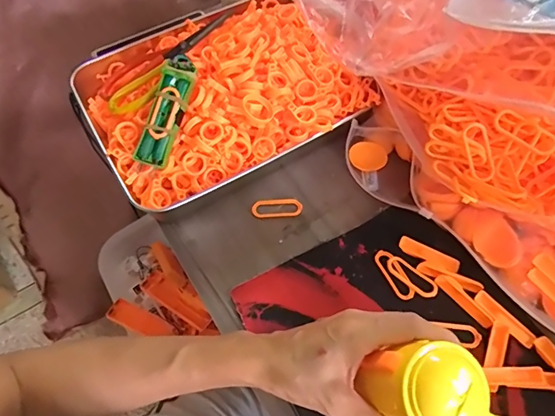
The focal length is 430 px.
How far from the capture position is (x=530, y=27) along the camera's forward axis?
0.335 m

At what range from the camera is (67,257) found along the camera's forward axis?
2.972 feet

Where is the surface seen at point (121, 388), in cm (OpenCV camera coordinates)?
(-11.7, 13.6, 32.0)

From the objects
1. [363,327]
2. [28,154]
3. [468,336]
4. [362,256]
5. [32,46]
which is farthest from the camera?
[28,154]

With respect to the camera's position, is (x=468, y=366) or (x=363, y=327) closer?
(x=468, y=366)

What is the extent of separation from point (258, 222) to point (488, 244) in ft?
0.759

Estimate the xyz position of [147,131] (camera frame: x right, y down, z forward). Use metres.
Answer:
(-0.129, -0.076, 0.420)

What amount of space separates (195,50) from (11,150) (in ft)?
1.626

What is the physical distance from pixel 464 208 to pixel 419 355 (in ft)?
0.715

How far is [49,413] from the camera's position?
1.059ft

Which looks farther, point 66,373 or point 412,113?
point 412,113

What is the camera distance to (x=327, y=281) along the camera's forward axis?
16.77 inches

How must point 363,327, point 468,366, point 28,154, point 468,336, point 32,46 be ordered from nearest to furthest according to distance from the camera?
point 468,366 → point 363,327 → point 468,336 → point 32,46 → point 28,154

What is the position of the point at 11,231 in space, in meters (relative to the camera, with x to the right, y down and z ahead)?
(-0.529, 0.046, 0.848)

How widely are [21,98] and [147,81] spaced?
1.339 ft

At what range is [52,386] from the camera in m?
0.318

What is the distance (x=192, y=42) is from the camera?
1.582 ft

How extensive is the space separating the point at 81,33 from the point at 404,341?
0.715 metres

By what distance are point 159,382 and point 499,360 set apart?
293 millimetres

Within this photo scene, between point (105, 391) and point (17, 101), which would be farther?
point (17, 101)

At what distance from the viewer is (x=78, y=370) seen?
0.323 metres

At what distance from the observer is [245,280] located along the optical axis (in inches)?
16.88

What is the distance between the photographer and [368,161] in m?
0.491
